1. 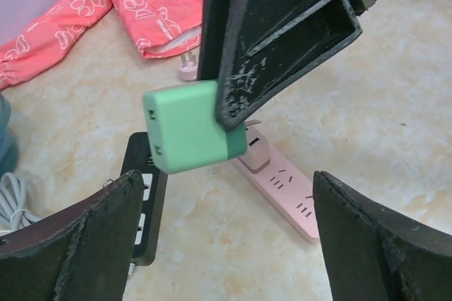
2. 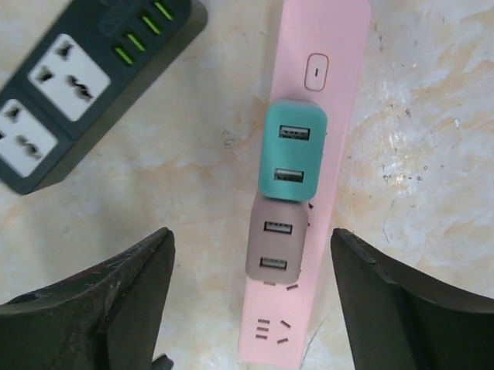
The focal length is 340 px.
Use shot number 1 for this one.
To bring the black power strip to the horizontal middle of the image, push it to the right.
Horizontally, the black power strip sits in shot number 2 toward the left.
